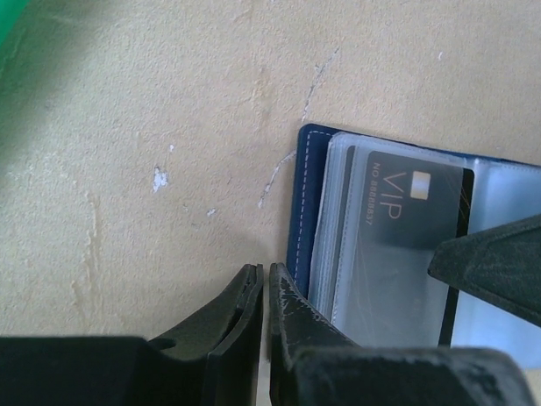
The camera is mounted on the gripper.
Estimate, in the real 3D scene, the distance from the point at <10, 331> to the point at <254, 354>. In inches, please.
3.3 in.
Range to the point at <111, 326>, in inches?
5.5 in.
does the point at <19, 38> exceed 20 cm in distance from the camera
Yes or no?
No.
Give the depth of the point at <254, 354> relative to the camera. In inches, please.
4.8 in.
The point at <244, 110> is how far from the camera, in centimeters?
14.9 cm.
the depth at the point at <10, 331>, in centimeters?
13.0 cm.
